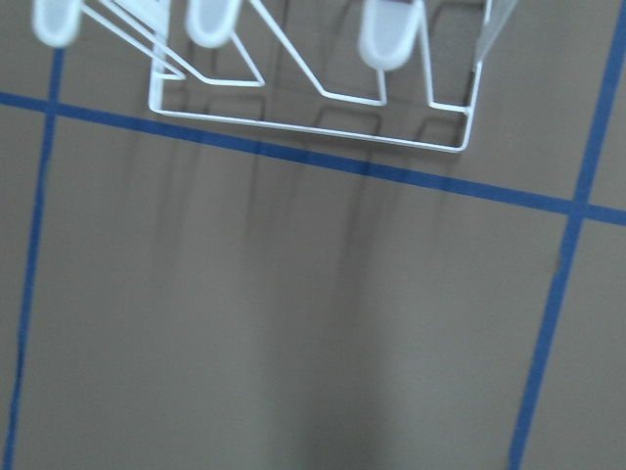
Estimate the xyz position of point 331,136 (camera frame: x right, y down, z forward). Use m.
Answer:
(0.012, -0.070, 0.325)

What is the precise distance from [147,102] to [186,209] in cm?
8.7

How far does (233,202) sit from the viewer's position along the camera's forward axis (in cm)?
34.1

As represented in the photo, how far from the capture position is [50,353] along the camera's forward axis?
0.38 meters

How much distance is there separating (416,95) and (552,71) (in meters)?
0.09

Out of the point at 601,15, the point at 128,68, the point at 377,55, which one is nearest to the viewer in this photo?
the point at 377,55

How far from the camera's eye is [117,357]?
1.209ft

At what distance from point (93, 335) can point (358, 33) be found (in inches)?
12.30

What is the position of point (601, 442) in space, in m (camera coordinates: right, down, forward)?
(0.196, 0.143, 0.308)

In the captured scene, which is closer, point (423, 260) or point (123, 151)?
point (423, 260)

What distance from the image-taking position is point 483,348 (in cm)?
31.7

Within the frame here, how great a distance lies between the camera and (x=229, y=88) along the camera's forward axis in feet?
1.09

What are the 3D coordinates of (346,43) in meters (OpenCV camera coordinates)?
(0.023, -0.133, 0.316)

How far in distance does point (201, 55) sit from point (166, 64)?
2.6 centimetres

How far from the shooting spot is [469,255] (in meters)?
0.31

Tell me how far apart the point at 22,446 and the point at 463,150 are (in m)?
0.44

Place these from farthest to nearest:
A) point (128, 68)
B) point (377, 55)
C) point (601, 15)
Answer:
point (128, 68), point (601, 15), point (377, 55)

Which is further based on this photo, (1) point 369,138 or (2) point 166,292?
(2) point 166,292

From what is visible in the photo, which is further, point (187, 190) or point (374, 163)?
point (187, 190)

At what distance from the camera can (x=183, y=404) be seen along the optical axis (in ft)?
1.19

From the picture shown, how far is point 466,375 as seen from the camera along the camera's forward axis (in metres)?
0.32

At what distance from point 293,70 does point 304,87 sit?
0.01 m

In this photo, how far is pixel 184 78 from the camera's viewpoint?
13.31 inches
